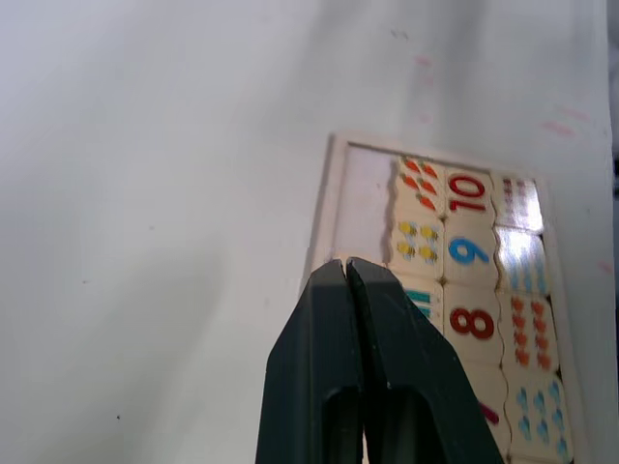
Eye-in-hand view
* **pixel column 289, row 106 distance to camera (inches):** 9.1
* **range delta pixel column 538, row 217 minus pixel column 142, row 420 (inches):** 2.3
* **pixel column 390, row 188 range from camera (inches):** 8.2
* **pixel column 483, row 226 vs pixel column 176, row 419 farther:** pixel column 483, row 226
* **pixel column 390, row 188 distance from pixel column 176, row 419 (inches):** 5.9
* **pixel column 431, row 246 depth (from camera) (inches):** 7.6
